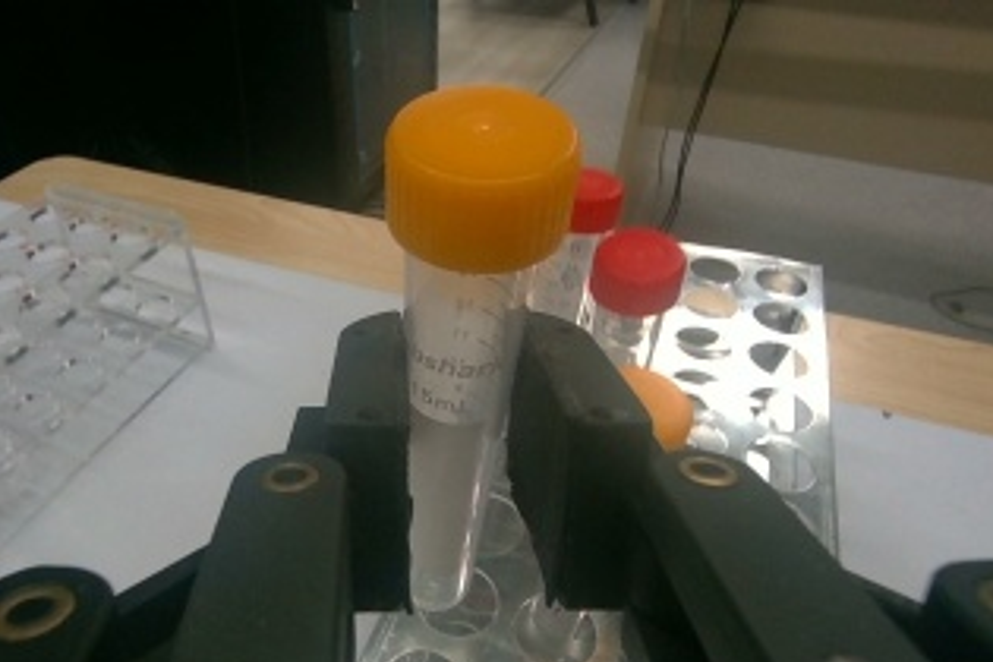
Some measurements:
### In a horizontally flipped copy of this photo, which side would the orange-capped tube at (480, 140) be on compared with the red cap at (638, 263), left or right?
right

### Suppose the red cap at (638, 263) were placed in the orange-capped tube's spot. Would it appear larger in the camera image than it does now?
yes

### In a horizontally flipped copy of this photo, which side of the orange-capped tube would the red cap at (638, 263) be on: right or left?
left

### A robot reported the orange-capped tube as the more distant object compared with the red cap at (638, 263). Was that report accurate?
no

